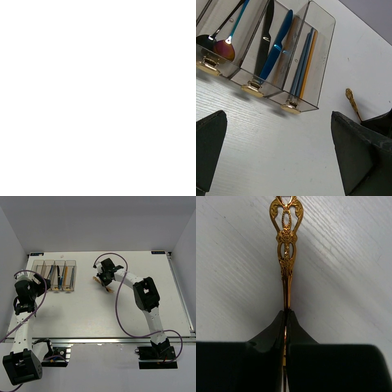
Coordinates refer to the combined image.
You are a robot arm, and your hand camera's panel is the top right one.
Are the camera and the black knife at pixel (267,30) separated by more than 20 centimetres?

yes

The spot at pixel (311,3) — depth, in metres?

about 0.401 metres

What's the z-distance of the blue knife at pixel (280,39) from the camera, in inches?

about 15.7 inches

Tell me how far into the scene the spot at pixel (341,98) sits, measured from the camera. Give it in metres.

about 0.482 metres

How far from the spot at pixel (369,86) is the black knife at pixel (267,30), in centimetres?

about 34.1 centimetres

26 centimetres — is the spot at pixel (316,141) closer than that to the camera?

no

